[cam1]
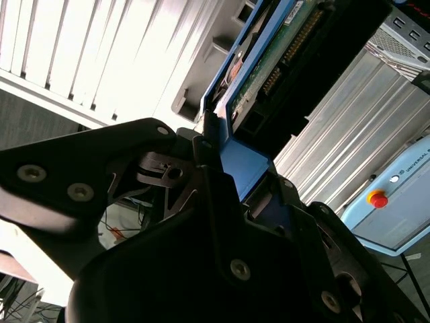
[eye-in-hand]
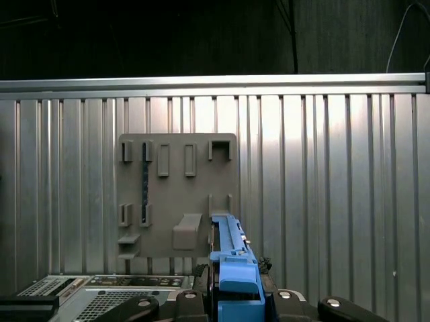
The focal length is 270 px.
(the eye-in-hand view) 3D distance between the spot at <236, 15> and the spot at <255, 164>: 109.5 centimetres
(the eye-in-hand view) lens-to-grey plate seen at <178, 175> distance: 46.0 centimetres
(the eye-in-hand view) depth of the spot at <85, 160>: 47.3 centimetres
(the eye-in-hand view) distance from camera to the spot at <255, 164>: 47.0 centimetres
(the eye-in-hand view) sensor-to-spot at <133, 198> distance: 46.2 centimetres
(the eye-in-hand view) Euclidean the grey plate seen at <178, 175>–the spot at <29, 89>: 31.1 centimetres
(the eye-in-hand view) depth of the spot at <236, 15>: 128.7 centimetres
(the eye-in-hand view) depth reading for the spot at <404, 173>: 46.7 centimetres
